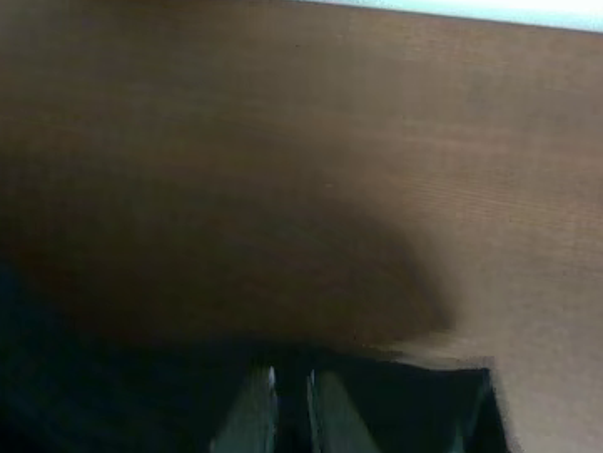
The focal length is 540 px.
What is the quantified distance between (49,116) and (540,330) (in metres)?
0.37

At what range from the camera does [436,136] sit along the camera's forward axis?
352mm

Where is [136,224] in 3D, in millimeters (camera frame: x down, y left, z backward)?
(-1, 117, -382)

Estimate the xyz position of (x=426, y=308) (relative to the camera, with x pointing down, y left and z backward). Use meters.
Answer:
(0.050, -0.077, -0.340)

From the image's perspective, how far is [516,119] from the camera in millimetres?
344

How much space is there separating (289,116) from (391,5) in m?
0.10

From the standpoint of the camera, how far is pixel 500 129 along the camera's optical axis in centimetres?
34.5

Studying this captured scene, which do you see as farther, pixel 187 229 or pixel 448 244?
pixel 187 229

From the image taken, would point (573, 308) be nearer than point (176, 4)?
Yes

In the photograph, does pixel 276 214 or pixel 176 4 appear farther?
pixel 176 4

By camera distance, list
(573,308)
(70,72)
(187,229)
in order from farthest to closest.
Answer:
(70,72) > (187,229) > (573,308)

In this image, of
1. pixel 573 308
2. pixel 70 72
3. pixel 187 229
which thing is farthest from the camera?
pixel 70 72

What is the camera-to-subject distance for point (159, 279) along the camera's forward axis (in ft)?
1.23

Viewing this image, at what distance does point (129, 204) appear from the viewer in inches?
15.17

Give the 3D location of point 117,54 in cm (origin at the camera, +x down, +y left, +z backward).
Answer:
(-13.1, 14.0, -40.3)

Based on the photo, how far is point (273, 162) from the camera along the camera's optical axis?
370 millimetres

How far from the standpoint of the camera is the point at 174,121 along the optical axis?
0.39 meters

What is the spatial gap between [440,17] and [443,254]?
0.16 m

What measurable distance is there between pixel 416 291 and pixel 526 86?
0.491 ft

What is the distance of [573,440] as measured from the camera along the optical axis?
0.32m

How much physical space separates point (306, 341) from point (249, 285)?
0.172 feet

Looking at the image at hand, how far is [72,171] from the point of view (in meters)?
0.40

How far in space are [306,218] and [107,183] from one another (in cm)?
15.0
